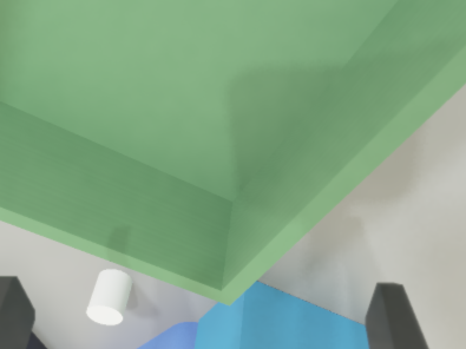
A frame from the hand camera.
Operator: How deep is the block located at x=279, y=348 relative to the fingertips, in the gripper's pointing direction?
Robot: 0.057 metres
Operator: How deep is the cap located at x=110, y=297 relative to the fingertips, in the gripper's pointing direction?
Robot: 0.079 metres
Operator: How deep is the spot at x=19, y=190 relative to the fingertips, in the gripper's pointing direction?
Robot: 0.059 metres
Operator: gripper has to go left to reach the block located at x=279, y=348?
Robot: No
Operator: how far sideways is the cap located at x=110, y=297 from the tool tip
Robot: Left by 0.055 metres
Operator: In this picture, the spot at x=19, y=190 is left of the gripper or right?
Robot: Left
